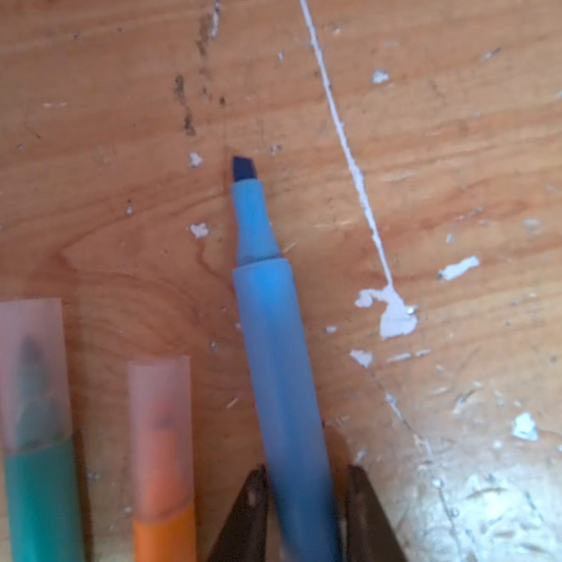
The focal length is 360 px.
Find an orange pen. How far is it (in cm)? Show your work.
Position in the image: (164, 556)
Edge pixels: (133, 487), (193, 485)
Size in pixels = sqrt((193 - 133)**2 + (487 - 485)**2) = 60 px
Actual size ~ 1.5 cm
Distance = focal length * actual size / size in pixels = 360 * 1.5 / 60 = 9.0 cm
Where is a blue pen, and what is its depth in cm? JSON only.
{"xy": [277, 362], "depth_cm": 8.5}
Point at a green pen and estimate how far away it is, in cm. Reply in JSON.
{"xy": [44, 517], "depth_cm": 9.2}
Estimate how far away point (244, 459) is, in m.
0.099
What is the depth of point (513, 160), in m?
0.096
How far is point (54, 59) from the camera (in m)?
0.103
